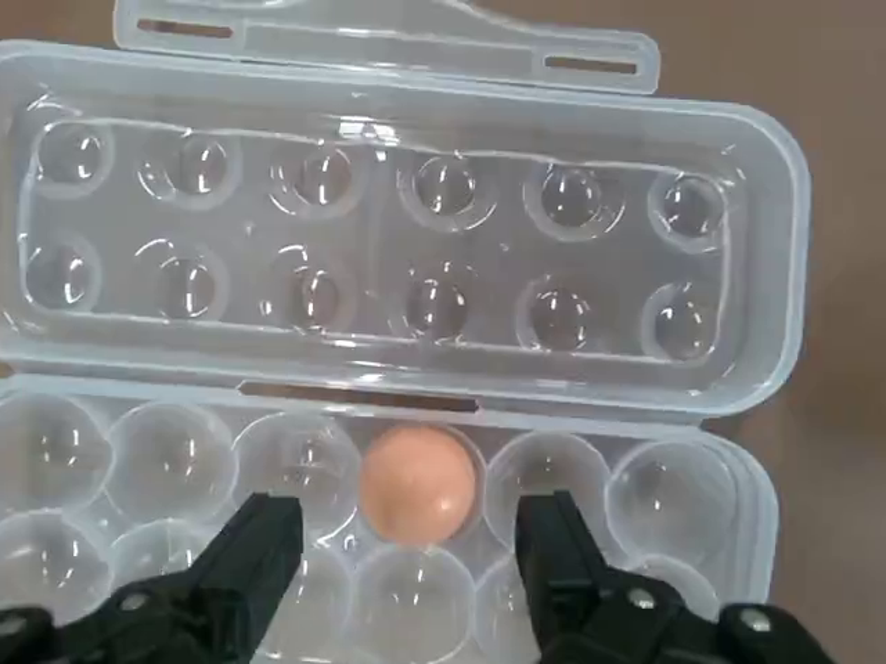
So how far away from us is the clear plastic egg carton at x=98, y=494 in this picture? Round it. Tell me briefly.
8 inches from the camera.
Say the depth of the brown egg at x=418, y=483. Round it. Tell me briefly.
It's about 7 inches away.
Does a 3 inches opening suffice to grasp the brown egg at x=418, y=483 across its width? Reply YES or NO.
YES
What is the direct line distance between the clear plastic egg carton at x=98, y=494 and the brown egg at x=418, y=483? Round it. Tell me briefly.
About 5 inches apart.
